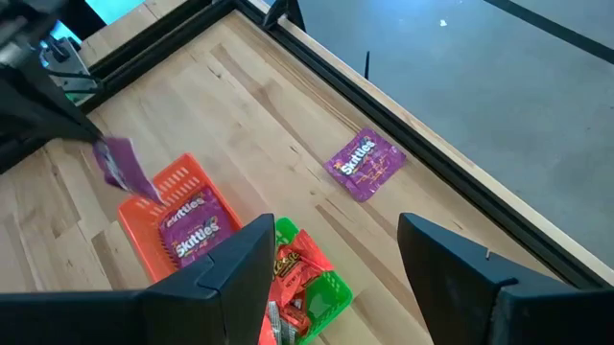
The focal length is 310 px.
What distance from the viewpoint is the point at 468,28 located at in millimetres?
1571

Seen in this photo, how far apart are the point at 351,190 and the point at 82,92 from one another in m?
0.485

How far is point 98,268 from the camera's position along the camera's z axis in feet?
1.362

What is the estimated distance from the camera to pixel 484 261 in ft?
0.231

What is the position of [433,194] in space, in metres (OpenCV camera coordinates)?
(0.145, 0.024, 0.381)

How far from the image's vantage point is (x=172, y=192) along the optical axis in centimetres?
41.4

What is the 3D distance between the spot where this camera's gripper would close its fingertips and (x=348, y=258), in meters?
0.273

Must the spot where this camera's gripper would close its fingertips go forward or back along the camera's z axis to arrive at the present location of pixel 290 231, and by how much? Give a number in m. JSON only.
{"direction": "forward", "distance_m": 0.230}

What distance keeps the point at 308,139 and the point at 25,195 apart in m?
0.458

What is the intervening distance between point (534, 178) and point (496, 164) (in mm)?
145

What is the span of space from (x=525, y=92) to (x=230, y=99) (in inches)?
55.31

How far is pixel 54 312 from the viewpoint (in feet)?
0.116

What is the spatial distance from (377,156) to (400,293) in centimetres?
16.8

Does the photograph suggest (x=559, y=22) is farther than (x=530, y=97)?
Yes

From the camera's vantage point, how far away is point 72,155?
50.4cm

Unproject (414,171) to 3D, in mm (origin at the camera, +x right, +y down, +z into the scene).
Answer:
(128, -4, 397)

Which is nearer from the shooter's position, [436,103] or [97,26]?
[97,26]

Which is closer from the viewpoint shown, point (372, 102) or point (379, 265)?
point (379, 265)

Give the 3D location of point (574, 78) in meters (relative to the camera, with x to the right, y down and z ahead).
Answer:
(1.145, -0.425, 1.364)

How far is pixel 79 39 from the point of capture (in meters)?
0.765

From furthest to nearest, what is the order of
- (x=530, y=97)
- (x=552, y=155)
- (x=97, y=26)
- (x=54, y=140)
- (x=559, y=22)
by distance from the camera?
(x=559, y=22) > (x=530, y=97) > (x=552, y=155) > (x=97, y=26) > (x=54, y=140)

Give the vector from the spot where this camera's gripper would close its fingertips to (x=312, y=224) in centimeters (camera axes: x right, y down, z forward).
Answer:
(-1.3, 4.5, 28.2)

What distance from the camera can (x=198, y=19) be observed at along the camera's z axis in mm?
565

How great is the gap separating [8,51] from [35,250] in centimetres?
34.0

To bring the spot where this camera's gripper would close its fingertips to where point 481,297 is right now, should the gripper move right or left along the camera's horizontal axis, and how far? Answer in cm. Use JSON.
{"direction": "right", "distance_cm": 2.3}

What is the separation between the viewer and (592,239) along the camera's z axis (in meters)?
1.095

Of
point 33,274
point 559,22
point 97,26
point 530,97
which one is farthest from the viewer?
point 559,22
